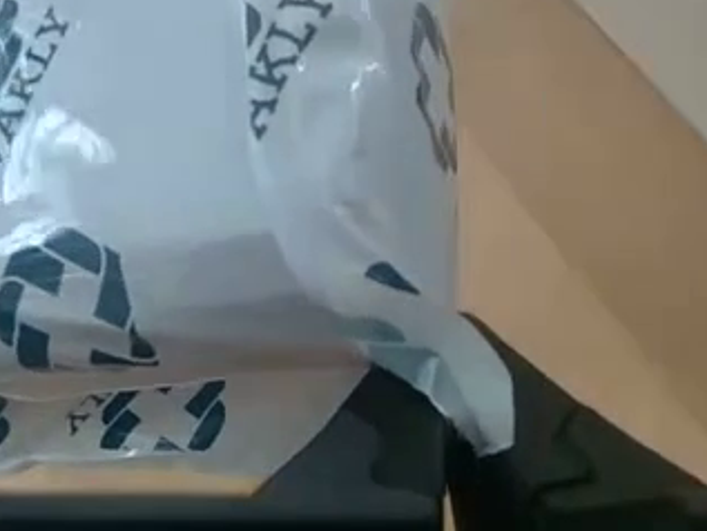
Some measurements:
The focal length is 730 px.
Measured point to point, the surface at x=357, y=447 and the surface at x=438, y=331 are 3.1 cm apart.
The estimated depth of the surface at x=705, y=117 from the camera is 27.8 cm.
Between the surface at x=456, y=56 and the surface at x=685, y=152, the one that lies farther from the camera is the surface at x=456, y=56.
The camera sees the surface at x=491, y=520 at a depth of 7.6 cm.
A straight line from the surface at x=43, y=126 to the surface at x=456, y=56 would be 28.3 cm long.
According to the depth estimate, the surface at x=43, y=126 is 10.3 cm from the camera.
